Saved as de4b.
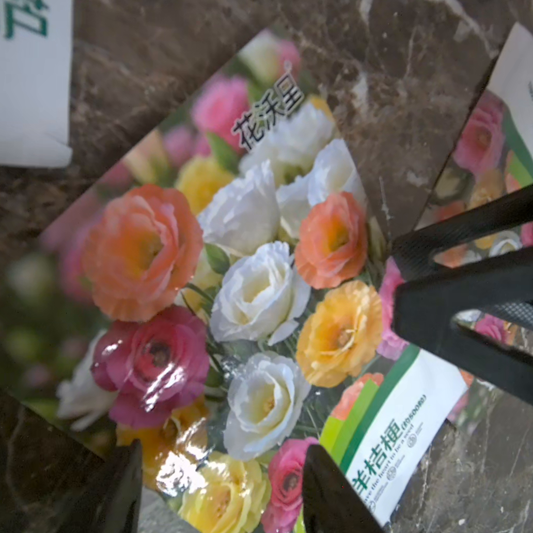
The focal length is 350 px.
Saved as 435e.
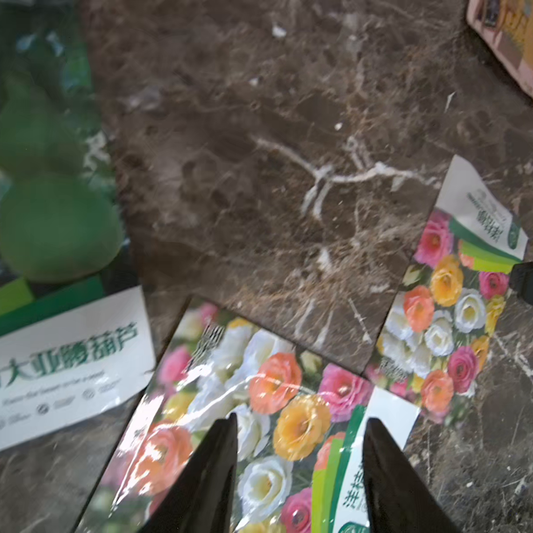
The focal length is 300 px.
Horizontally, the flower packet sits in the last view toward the right.
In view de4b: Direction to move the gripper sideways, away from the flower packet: right.
